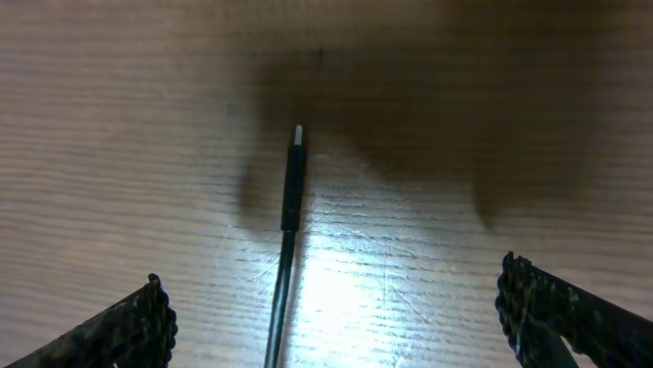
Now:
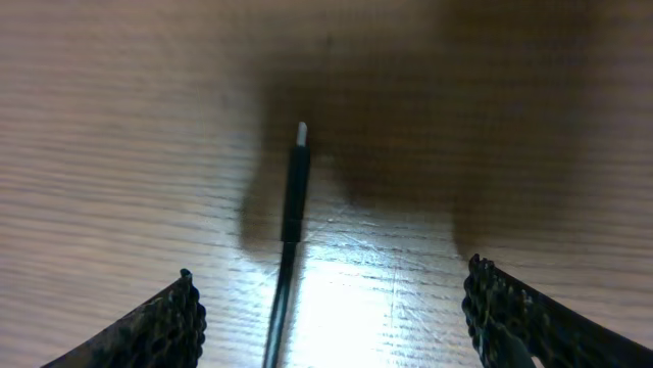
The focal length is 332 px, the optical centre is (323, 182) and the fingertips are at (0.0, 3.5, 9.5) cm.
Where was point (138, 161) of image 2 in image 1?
[153, 162]
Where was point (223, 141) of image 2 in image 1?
[229, 143]
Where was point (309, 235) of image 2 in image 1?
[307, 226]
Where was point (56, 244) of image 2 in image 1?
[80, 240]
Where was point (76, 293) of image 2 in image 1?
[97, 285]
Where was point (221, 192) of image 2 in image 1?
[228, 189]
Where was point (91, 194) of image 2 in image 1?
[112, 194]
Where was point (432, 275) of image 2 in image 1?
[419, 260]
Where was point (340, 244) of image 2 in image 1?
[336, 234]
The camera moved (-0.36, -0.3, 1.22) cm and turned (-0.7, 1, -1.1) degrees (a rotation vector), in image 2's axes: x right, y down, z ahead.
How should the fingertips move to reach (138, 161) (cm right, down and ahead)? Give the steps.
In image 1: (153, 162)
Lens distortion: small
With the camera's turn undone = (153, 162) rotated by (0.7, -1, 1.1) degrees = (146, 154)
Disparity in x = 146 − 138 = 8 px, too small to triangulate
Estimated depth ≈ 11.7 cm
Right of the camera = (x − centre x) × depth / focal length = (138 − 323) × 11.7 / 332 = -6.5 cm
Down from the camera = (y − centre y) × depth / focal length = (161 − 182) × 11.7 / 332 = -0.7 cm
From the fingertips = (right, down, depth) − fingertips = (-6.5, -0.7, 11.7) − (0.0, 3.5, 9.5) = (-6.5, -4.2, 2.2) cm
If I closed now, would that point be between the fingertips? no
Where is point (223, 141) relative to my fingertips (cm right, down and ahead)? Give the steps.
In image 1: (229, 143)
Lens distortion: small
With the camera's turn undone = (229, 143) rotated by (0.7, -1, 1.1) degrees = (223, 137)
Disparity in y = 137 − 141 = -4 px, too small to triangulate
Estimated depth ≈ 11.1 cm
Right of the camera = (x − centre x) × depth / focal length = (223 − 323) × 11.1 / 332 = -3.3 cm
Down from the camera = (y − centre y) × depth / focal length = (141 − 182) × 11.1 / 332 = -1.4 cm
From the fingertips = (right, down, depth) − fingertips = (-3.3, -1.4, 11.1) − (0.0, 3.5, 9.5) = (-3.3, -4.9, 1.6) cm
If I closed now, would that point be between the fingertips? no
